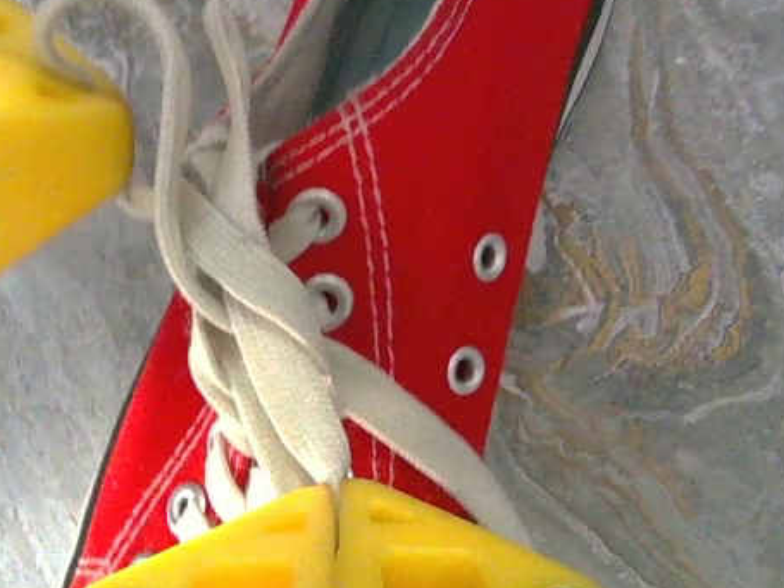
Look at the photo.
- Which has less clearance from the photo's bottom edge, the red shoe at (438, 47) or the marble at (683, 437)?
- the marble
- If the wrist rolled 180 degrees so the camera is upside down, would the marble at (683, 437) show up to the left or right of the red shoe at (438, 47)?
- left
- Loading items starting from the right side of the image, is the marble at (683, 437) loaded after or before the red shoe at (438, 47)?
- before
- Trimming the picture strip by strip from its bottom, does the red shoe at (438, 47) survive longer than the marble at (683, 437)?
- yes
